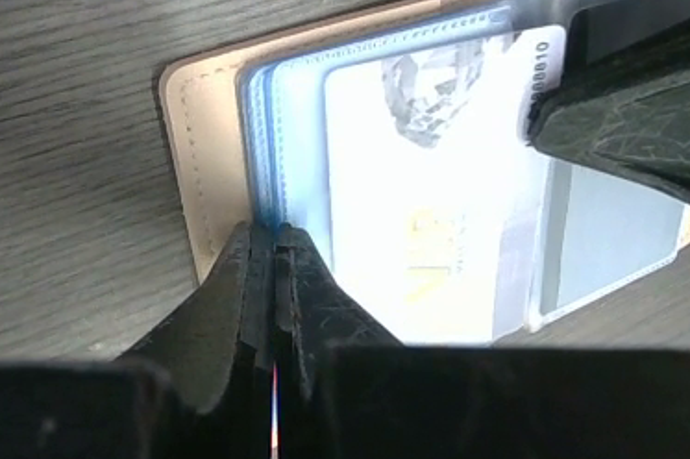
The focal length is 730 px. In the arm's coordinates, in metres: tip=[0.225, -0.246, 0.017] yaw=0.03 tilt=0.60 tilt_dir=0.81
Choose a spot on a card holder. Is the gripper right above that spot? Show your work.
Card holder: pixel (197, 147)
Where the gripper would land: (258, 225)
Error right in the image ≈ -0.013 m
Error up in the image ≈ 0.022 m
Image right, in the arm's axes = (cos(yaw), sin(yaw)) = (cos(0.03), sin(0.03)) = (1.000, 0.030)
Image up, in the arm's axes = (-sin(yaw), cos(yaw)) = (-0.030, 1.000)
Move = error right · image right + error up · image up = -0.013 · (1.000, 0.030) + 0.022 · (-0.030, 1.000) = (-0.014, 0.022) m
New position = tip + move = (0.225, -0.246) + (-0.014, 0.022) = (0.211, -0.224) m
Distance to move = √((-0.014)² + 0.022²) = 0.026 m
Lined up (within 0.02 m)? 0.026 ≥ 0.02, so no
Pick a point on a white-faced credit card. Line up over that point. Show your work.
White-faced credit card: pixel (433, 202)
Where the gripper would land: (258, 225)
Error right in the image ≈ 0.039 m
Error up in the image ≈ 0.000 m
Image right, in the arm's axes = (cos(yaw), sin(yaw)) = (cos(0.03), sin(0.03)) = (1.000, 0.030)
Image up, in the arm's axes = (-sin(yaw), cos(yaw)) = (-0.030, 1.000)
Move = error right · image right + error up · image up = 0.039 · (1.000, 0.030) + 0.000 · (-0.030, 1.000) = (0.039, 0.001) m
New position = tip + move = (0.225, -0.246) + (0.039, 0.001) = (0.264, -0.245) m
Distance to move = √(0.039² + 0.001²) = 0.039 m
Already lined up (within 0.02 m)? 0.039 ≥ 0.02, so no
